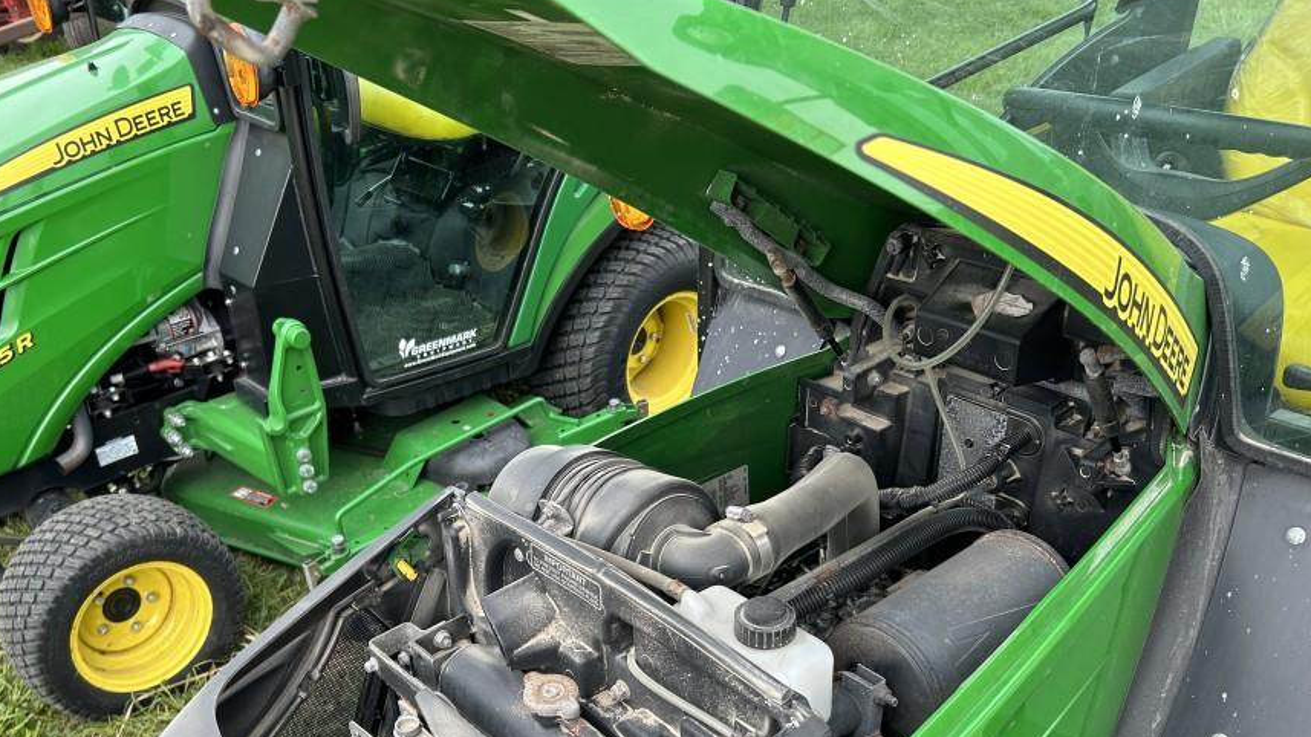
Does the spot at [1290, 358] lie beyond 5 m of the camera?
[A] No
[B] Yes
[A]
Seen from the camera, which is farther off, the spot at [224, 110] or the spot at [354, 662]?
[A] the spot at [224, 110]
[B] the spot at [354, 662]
[A]
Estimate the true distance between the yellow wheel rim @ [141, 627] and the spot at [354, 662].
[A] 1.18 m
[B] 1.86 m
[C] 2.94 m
[A]
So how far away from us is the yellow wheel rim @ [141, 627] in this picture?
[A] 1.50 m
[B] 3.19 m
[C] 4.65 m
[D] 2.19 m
[B]
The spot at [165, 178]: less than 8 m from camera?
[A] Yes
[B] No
[A]
